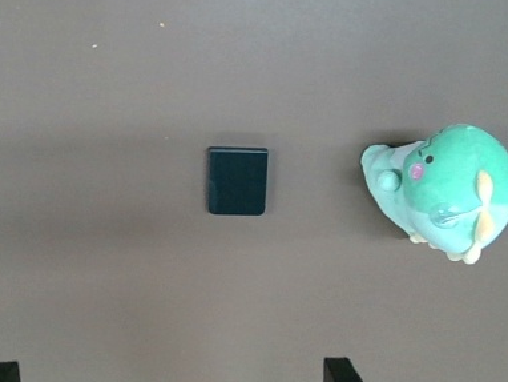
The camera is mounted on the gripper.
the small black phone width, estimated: 0.073 m
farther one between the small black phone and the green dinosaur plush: the small black phone
